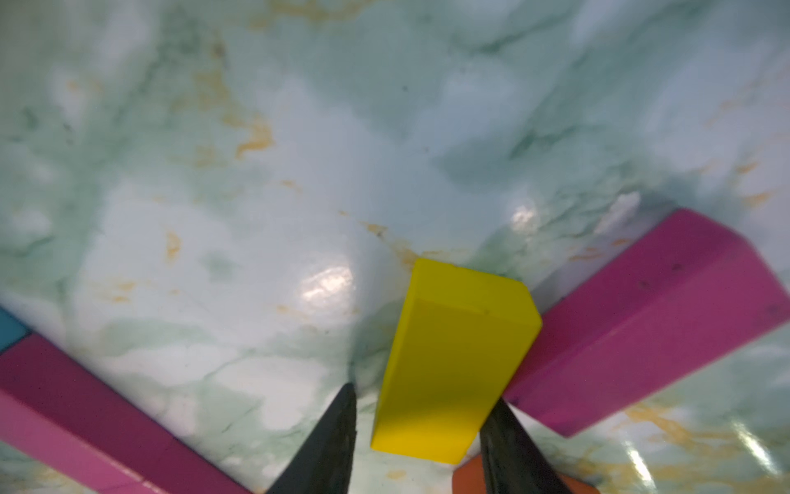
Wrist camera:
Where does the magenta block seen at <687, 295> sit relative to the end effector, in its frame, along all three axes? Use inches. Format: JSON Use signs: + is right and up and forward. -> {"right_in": 2, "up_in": 2, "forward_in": -1}
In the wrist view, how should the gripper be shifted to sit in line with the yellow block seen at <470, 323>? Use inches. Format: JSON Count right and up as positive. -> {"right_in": 1, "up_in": 2}
